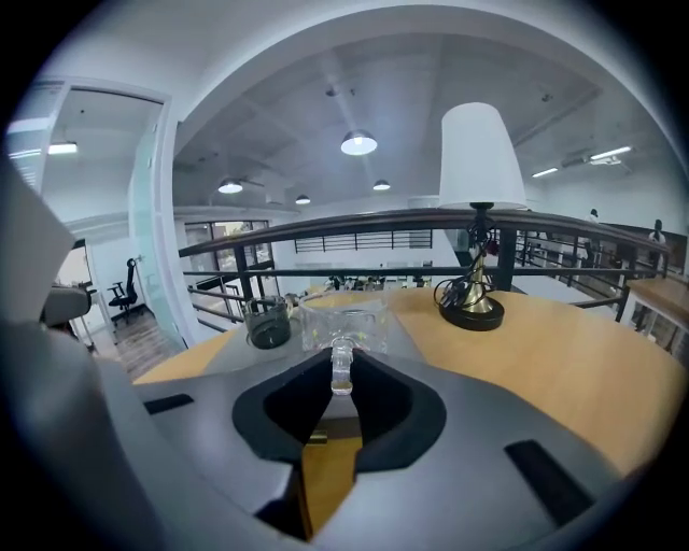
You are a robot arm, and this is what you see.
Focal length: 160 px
The camera sees the surface at (213,184) at a depth of 3.09 meters.
The surface at (429,242) sits 4.79 meters from the camera.
Between the surface at (434,144) and the surface at (221,222), the one that lies farther from the camera is the surface at (221,222).
The distance from the camera to the surface at (408,131) comes out to 3.00 meters.
